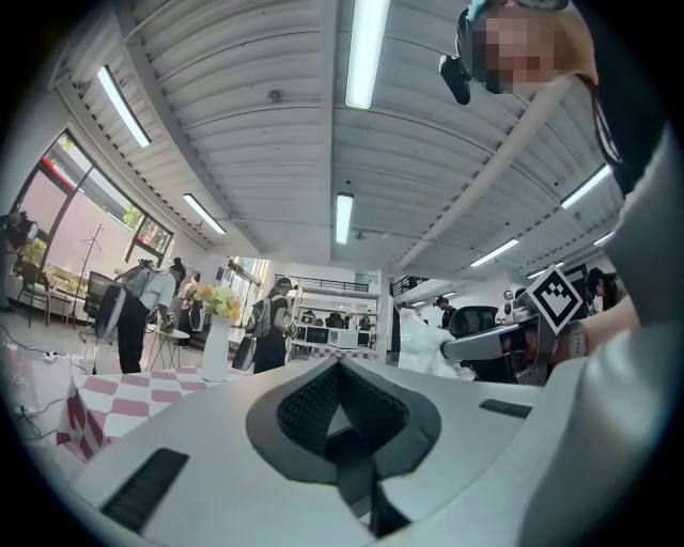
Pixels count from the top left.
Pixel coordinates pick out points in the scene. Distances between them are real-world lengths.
Q1. Please estimate how far the point at 368,279 lies from the point at 212,307.
A1. Close to 13.4 ft.

Q2. Let me know whether the point at 399,212 is farther from the camera than 10 ft. (yes/no)
A2. No

Q3. what is distance of the point at 368,279 to the camera
A3. About 14.4 ft from the camera.

Q4. What depth does the camera see the point at 300,248 at?
A4. Somewhere near 13.2 ft.

Q5. Report the depth value at the point at 464,219.
A5. I'd estimate 7.9 ft.

Q6. How much distance separates the camera from the point at 333,200?
A6. It's about 8.1 ft away.

Q7. Could you estimate how far the point at 212,307 is from the camera?
A7. 1.5 ft, roughly.

